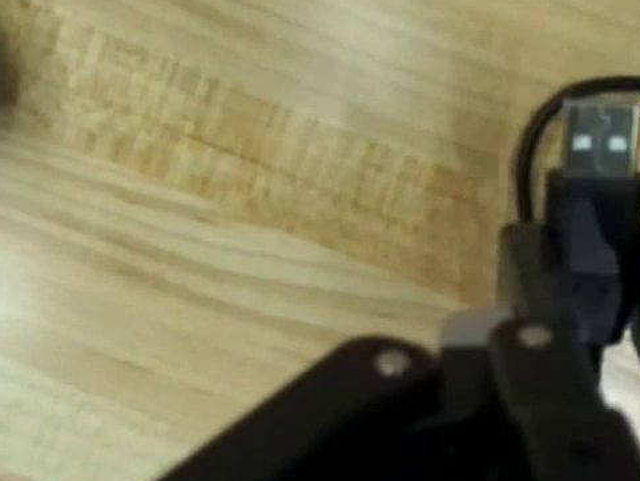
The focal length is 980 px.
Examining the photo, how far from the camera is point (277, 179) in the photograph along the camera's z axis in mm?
210

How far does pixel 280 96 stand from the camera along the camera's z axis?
0.204 meters

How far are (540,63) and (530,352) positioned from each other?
0.091 metres

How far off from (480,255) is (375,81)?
0.143 feet

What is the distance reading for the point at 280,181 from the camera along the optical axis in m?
0.210

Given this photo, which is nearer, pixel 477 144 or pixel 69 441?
pixel 477 144

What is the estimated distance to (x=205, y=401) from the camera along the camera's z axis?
0.229 meters

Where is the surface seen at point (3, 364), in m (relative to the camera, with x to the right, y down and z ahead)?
(-0.071, 0.028, 0.233)

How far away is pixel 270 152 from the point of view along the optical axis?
208 millimetres

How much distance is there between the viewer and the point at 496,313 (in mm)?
148

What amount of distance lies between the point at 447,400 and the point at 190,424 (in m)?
0.121

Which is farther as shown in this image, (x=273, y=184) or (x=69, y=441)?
(x=69, y=441)

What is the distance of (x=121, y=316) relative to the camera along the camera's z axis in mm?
225

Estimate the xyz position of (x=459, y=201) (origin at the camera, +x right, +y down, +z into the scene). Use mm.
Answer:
(30, -8, 206)

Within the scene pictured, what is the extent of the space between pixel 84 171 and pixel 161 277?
0.093 ft

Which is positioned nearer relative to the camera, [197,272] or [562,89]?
[562,89]

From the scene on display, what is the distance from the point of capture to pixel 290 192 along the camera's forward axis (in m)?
0.210
